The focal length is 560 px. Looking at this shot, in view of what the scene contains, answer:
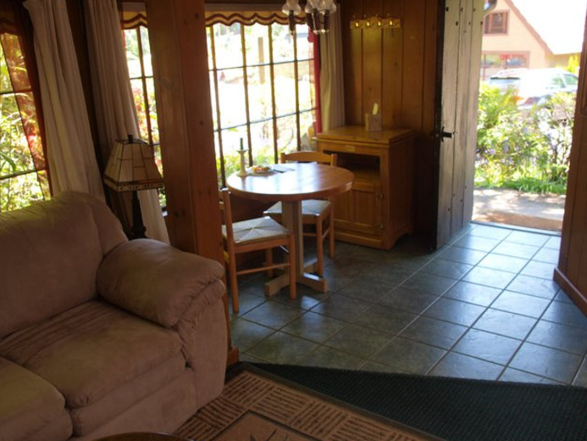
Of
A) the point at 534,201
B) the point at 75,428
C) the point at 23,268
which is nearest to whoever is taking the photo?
the point at 75,428

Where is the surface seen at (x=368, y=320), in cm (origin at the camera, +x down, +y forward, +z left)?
(61, 338, -46)

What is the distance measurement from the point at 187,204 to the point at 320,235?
1.40 m

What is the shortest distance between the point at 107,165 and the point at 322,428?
69.6 inches

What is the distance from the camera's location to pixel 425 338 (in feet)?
10.4

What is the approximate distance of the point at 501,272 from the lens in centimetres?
397

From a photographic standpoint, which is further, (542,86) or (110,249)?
(542,86)

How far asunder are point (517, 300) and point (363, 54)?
2394mm

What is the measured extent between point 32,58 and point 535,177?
5362 mm

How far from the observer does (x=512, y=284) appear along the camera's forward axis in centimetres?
378

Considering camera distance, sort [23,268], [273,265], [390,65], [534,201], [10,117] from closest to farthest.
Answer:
[23,268], [10,117], [273,265], [390,65], [534,201]

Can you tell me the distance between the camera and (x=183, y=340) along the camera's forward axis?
7.97 ft

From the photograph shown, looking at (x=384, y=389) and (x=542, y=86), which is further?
(x=542, y=86)

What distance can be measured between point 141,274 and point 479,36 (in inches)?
132

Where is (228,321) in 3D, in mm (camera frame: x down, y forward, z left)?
(545, 3015, 351)

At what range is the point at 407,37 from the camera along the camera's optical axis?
14.6 ft

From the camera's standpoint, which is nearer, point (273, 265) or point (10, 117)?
point (10, 117)

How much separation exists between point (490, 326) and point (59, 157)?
257 cm

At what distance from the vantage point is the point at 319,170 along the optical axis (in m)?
4.00

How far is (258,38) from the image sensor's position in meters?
4.18

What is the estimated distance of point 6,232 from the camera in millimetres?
2472

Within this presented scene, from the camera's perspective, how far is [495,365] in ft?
9.41

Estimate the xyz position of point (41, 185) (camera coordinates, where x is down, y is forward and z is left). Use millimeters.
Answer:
(-190, 3028, 1362)
